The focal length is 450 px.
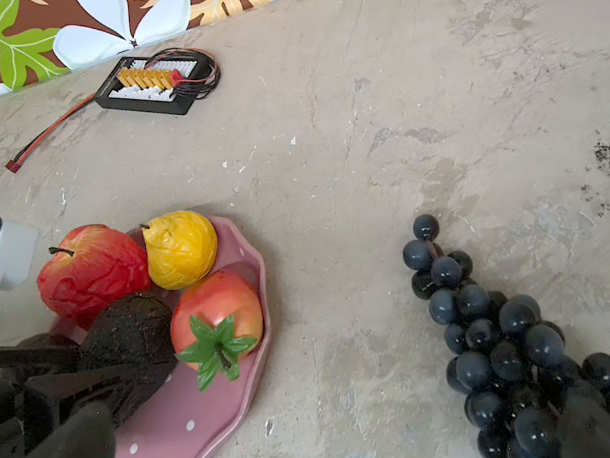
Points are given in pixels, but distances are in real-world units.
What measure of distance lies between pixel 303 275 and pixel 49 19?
1.736 ft

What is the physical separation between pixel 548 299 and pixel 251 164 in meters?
0.269

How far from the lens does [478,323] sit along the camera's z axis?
246mm

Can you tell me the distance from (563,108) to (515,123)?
0.123 feet

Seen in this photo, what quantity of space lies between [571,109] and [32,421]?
1.280ft

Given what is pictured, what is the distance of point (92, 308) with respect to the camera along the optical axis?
0.338 metres

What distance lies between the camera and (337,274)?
342 millimetres

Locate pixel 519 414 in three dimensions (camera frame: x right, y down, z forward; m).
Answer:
(0.099, 0.078, 0.209)

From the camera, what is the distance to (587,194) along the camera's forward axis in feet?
0.981

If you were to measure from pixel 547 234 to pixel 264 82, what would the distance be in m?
0.315

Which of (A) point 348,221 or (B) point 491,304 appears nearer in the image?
(B) point 491,304

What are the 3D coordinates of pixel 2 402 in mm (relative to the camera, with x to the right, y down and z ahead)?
(-140, 74, 229)

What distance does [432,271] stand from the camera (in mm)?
280

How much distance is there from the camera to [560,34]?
1.201ft

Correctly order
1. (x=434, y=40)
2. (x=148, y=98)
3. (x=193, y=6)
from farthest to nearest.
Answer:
(x=193, y=6), (x=148, y=98), (x=434, y=40)

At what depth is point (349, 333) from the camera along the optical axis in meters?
0.318

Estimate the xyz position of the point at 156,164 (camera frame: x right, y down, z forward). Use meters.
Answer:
(-0.153, -0.065, 0.473)

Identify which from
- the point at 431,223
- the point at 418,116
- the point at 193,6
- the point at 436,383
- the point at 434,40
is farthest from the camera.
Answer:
the point at 193,6

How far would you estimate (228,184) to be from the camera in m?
0.425

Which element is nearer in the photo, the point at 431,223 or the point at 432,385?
the point at 432,385

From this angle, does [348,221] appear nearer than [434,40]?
Yes

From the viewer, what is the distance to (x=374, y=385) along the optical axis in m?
0.297

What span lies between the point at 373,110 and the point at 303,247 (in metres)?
0.138
